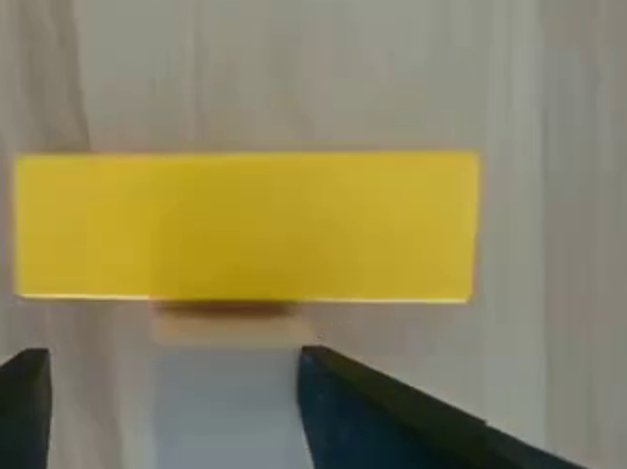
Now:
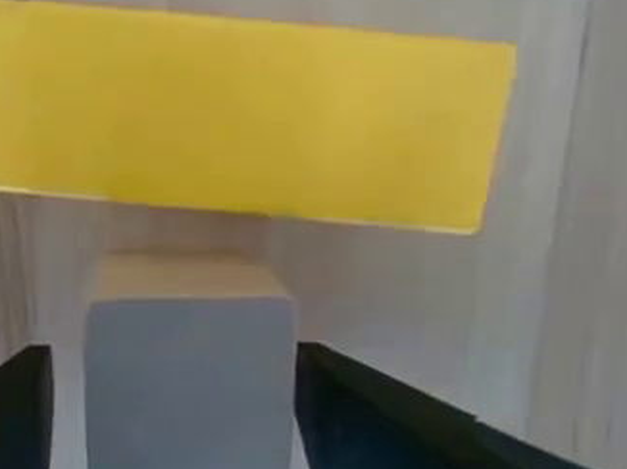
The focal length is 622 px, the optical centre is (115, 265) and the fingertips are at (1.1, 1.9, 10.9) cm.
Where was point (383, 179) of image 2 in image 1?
[385, 265]
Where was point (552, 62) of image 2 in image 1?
[518, 154]
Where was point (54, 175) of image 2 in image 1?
[123, 283]
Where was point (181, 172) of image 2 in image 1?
[221, 272]
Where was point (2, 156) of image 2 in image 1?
[83, 273]
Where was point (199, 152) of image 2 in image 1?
[233, 257]
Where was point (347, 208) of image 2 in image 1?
[356, 290]
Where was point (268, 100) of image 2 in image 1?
[285, 213]
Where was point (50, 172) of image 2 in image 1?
[119, 281]
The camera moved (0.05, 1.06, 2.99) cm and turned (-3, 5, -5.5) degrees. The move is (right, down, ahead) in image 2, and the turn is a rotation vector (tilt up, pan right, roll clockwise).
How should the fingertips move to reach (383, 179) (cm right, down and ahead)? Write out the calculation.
In image 1: (385, 265)
Lens distortion: small
Corrected for the turn = (385, 265) rotated by (3, -5, 5.5) degrees = (323, 255)
Disparity in y = 255 - 179 = 76 px
Pixels from centre = 255 - 265 = -10 px
Depth = (focal length * move down - pixels from centre * move ahead) / disparity = (622 * 1.06 - (-10) * 2.99) / 76 = (659.32 - (-29.9)) / 76 = 689.22 / 76 = 9.1 cm
Right of the camera = (x - centre x) * depth / focal length = (383 - 115) * 9.1 / 622 = 3.9 cm
Down from the camera = (y - centre y) * depth / focal length = (179 - 265) * 9.1 / 622 = -1.3 cm
Offset = (right, down, depth) - fingertips = (3.9, -1.3, 9.1) - (1.1, 1.9, 10.9) = (2.8, -3.2, -1.8) cm
Between the fingers? no
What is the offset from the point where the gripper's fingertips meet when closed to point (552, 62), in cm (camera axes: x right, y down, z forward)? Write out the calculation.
In image 1: (518, 154)
Lens distortion: small
Corrected for the turn = (518, 154) rotated by (3, -5, 5.5) degrees = (458, 162)
Disparity in y = 162 - 62 = 100 px
Pixels from centre = 162 - 265 = -103 px
Depth = (focal length * move down - pixels from centre * move ahead) / disparity = (622 * 1.06 - (-103) * 2.99) / 100 = (659.32 - (-307.97)) / 100 = 967.29 / 100 = 9.7 cm
Right of the camera = (x - centre x) * depth / focal length = (552 - 115) * 9.7 / 622 = 6.8 cm
Down from the camera = (y - centre y) * depth / focal length = (62 - 265) * 9.7 / 622 = -3.2 cm
Offset = (right, down, depth) - fingertips = (6.8, -3.2, 9.7) - (1.1, 1.9, 10.9) = (5.7, -5.1, -1.2) cm
Between the fingers? no
